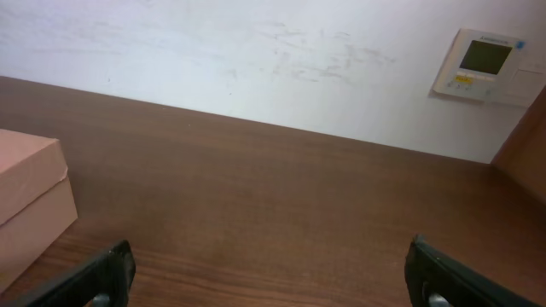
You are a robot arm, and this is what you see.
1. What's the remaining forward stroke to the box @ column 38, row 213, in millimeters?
127 mm
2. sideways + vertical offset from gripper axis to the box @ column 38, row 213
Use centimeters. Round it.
left 21 cm and down 8 cm
